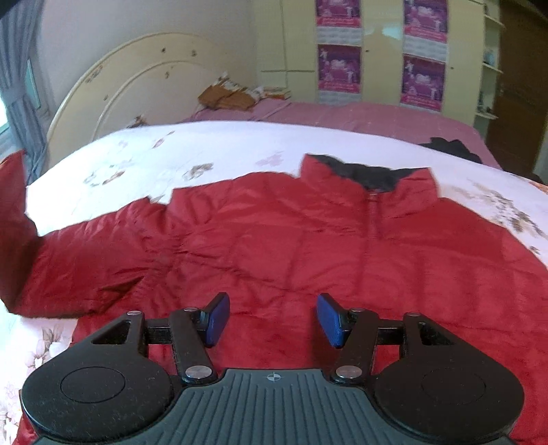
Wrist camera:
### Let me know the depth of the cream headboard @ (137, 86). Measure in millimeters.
Roughly 1010 millimeters from the viewpoint.

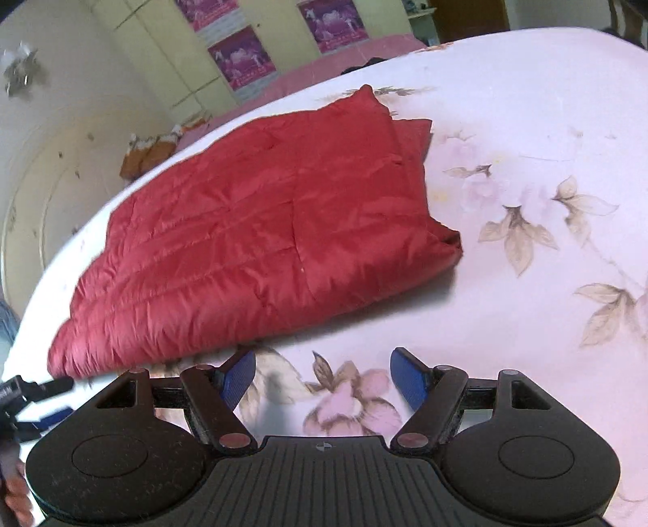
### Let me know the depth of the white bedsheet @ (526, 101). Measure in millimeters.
Roughly 243 millimeters from the viewpoint.

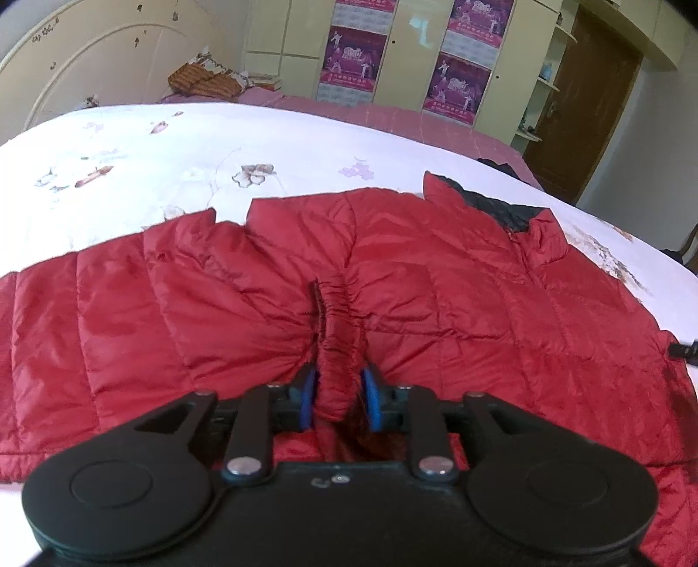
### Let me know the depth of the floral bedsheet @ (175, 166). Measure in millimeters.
Roughly 285 millimeters from the viewpoint.

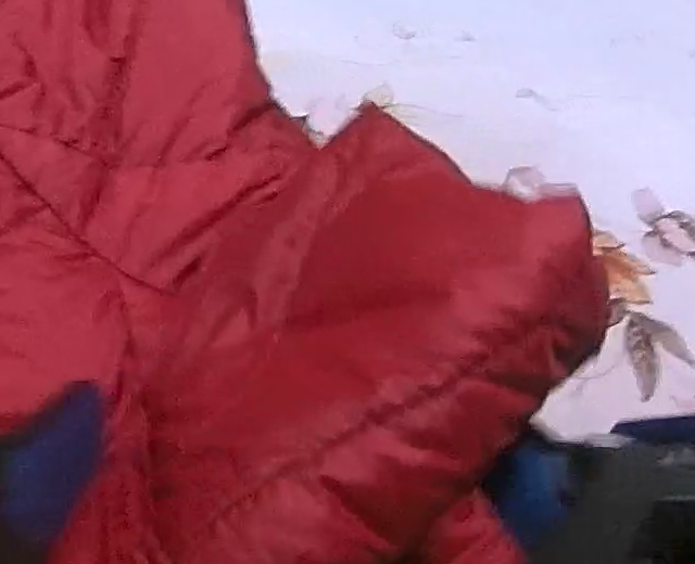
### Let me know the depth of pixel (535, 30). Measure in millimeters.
Roughly 532 millimeters from the viewpoint.

